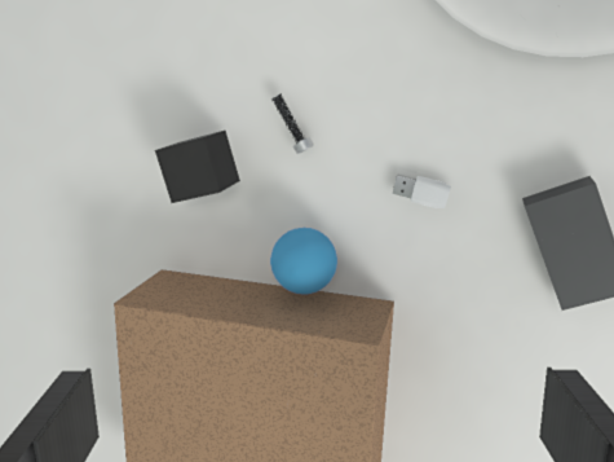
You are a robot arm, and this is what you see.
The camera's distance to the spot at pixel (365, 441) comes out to 14.3 inches.
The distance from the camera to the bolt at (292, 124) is 14.9 inches.
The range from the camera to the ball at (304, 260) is 14.4 inches.
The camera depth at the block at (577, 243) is 13.5 inches.
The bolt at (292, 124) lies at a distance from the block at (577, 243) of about 7.1 inches.
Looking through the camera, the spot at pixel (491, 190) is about 14.4 inches away.
